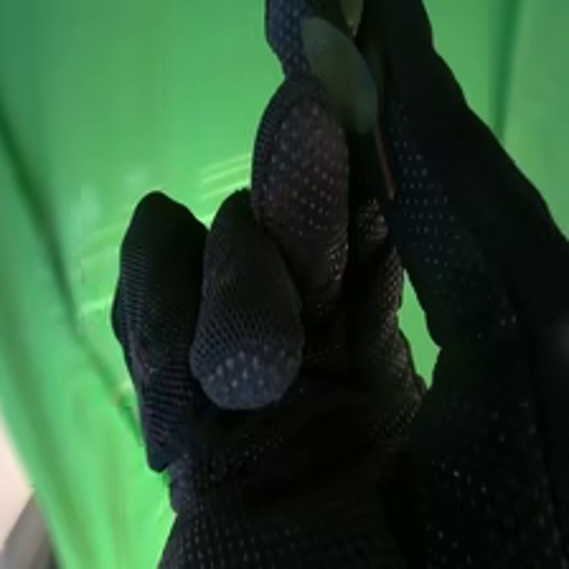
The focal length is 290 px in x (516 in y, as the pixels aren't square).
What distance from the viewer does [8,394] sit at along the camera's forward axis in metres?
0.800

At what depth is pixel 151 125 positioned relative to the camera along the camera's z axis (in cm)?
71.3

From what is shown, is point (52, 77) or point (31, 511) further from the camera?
point (31, 511)

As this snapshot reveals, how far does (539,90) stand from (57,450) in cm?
149.6

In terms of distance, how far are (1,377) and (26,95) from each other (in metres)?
0.444

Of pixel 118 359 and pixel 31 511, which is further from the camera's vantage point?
pixel 31 511

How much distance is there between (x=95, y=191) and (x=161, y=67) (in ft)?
0.834

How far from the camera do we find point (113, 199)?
74.1 centimetres

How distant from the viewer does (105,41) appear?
2.226 ft

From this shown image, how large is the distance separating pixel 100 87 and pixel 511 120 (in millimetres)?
1099

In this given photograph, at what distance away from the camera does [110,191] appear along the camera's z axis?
73.8 centimetres

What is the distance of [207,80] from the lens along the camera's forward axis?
0.699 meters

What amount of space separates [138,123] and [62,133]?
0.189 metres

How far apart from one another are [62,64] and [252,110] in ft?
1.500

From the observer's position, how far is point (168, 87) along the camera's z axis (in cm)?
69.9

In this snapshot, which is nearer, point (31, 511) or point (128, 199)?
point (128, 199)

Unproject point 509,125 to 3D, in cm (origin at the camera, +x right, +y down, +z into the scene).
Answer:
(63.2, -25.0, 80.9)

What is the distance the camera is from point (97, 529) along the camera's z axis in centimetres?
91.3

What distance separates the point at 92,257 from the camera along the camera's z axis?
0.762 metres

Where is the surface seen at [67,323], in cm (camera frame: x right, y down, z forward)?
(-61.0, 6.5, 78.9)

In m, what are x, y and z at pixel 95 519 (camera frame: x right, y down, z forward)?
(-0.612, 0.426, 0.907)
